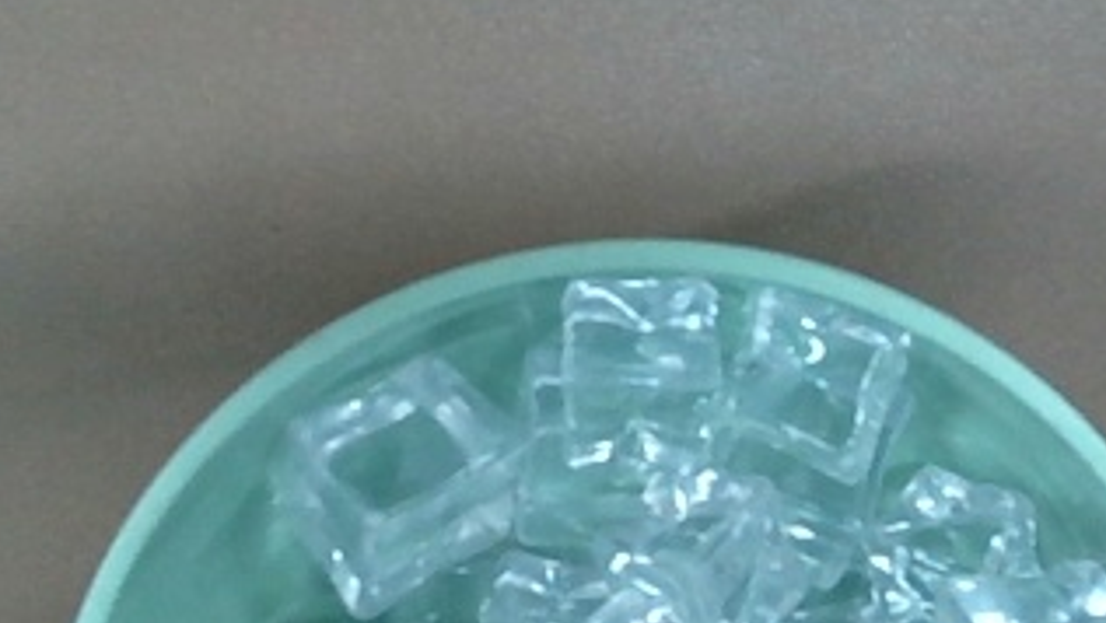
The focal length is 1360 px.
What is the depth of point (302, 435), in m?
0.159
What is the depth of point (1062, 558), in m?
0.170
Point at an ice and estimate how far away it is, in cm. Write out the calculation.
Location: (390, 481)
Endpoints: (302, 539), (506, 417)
Size in pixels = √((506 − 302)² + (539 − 417)²) = 238 px
Actual size ≈ 2.9 cm
Depth = focal length × actual size ÷ size in pixels = 1360 × 2.9 ÷ 238 = 16.6 cm
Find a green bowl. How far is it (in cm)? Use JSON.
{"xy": [197, 596], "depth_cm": 16.0}
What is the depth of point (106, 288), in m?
0.197
